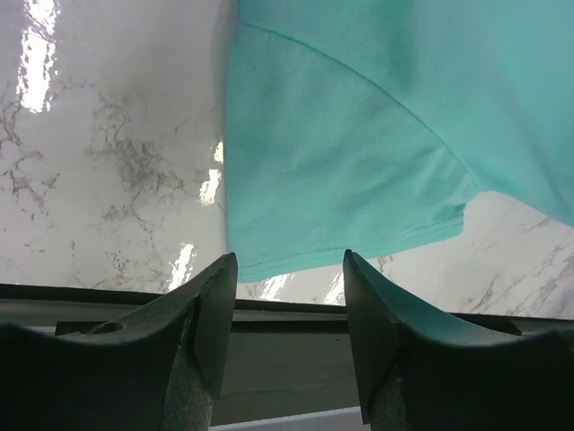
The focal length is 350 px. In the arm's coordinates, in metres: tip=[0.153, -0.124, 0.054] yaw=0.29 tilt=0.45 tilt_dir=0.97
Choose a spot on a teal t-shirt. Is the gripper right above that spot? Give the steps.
Teal t-shirt: at (378, 112)
Going straight down, the gripper lands at: (258, 206)
Error right in the image ~ 0.064 m
Error up in the image ~ 0.043 m
Image right, in the arm's axes = (cos(yaw), sin(yaw)) = (cos(0.29), sin(0.29)) = (0.958, 0.286)
Image up, in the arm's axes = (-sin(yaw), cos(yaw)) = (-0.286, 0.958)
Move = error right * image right + error up * image up = 0.064 * (0.958, 0.286) + 0.043 * (-0.286, 0.958) = (0.049, 0.059) m
Goal = tip + move = (0.153, -0.124) + (0.049, 0.059) = (0.202, -0.065) m
Length of the move = sqrt(0.049**2 + 0.059**2) = 0.077 m
Lined up (within 0.02 m)? 0.077 >= 0.02, so no
